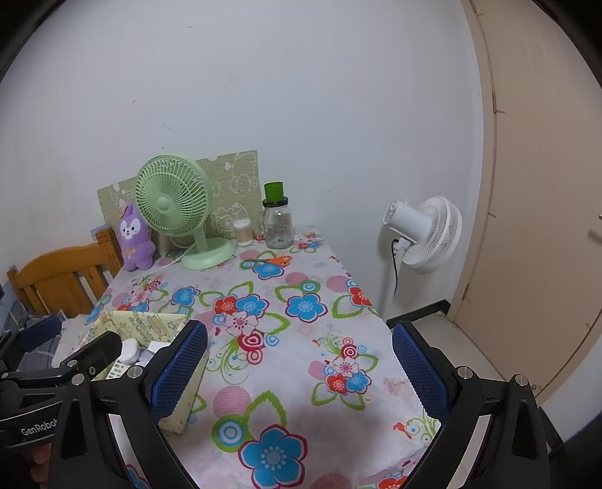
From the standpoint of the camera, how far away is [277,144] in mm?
664

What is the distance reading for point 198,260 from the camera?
24.20 inches

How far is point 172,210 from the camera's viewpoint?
1.569ft

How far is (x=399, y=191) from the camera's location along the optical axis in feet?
2.71

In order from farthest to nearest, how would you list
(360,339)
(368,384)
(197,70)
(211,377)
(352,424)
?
(197,70) > (360,339) > (211,377) > (368,384) > (352,424)

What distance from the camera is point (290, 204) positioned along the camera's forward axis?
0.77 metres

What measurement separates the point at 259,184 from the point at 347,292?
0.45m

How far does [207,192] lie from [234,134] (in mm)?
261

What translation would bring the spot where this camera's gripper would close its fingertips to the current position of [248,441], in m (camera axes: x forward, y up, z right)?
(0.092, -0.197, -0.065)

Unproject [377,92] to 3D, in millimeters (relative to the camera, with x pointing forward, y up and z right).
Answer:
(625, 579, 277)

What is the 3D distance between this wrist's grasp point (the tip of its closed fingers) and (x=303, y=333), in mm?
276

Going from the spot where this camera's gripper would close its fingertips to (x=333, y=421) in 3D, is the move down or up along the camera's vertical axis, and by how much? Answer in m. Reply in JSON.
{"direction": "down", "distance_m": 0.175}

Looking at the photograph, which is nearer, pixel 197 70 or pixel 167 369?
pixel 167 369

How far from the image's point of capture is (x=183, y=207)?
18.85 inches

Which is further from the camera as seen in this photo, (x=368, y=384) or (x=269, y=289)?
(x=269, y=289)

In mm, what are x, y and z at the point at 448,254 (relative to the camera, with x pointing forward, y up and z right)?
(615, 11, 466)

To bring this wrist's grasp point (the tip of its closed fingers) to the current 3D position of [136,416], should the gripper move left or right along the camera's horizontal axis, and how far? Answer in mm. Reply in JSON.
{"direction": "left", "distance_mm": 50}

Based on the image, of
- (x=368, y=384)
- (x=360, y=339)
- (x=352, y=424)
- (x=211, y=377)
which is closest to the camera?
(x=352, y=424)

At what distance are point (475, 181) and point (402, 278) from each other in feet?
2.12

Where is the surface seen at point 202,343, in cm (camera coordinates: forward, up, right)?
(10.2, -4.2, -4.7)

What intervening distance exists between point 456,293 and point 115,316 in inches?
60.39

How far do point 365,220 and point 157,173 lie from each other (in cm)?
72.2

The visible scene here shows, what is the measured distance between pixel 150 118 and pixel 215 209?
390 millimetres

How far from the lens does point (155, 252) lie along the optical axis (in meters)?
0.72

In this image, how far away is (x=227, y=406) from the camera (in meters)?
0.27

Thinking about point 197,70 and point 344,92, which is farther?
point 344,92

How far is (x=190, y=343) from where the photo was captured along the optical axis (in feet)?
0.29
